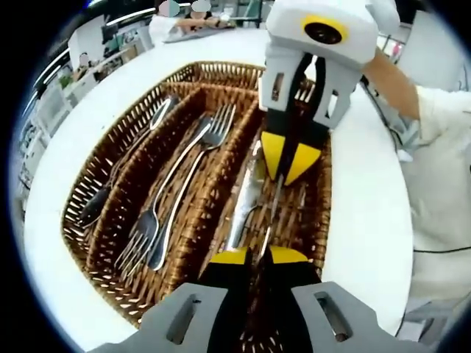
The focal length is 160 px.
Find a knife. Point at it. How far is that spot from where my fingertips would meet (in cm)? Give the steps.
Where the fingertips would meet: at (248, 241), depth ≈ 12.4 cm
Knife: at (255, 172), depth ≈ 16.2 cm
Ahead = object depth - fingertip depth = 16.2 - 12.4 = 3.8 cm
Right of the fingertips ≈ 0.7 cm
Down from the fingertips ≈ -6.0 cm
Total distance = √(ahead² + right² + down²) = √(3.8² + 0.7² + (-6.0)²) = 7.1 cm
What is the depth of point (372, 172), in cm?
19.0
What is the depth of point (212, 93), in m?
0.180
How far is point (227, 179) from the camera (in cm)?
13.7
